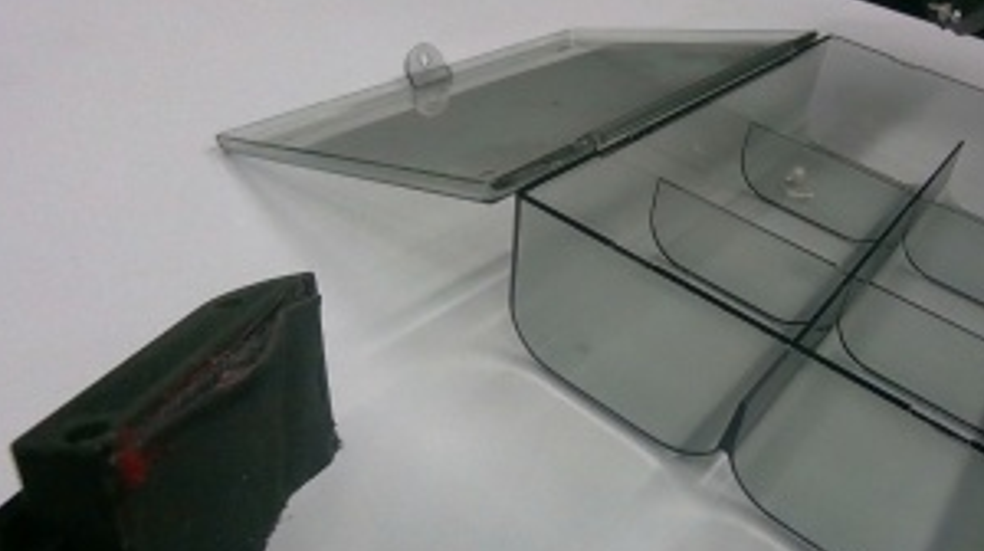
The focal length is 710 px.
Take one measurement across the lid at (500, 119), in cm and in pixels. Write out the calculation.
Real span: about 15.0 cm
Edge pixels: (229, 149), (711, 96)
Span in the image = sqrt((711 - 229)^2 + (149 - 96)^2) = 485 px
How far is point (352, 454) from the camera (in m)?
0.145
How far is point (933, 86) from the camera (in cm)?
25.5
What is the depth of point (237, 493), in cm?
6.8
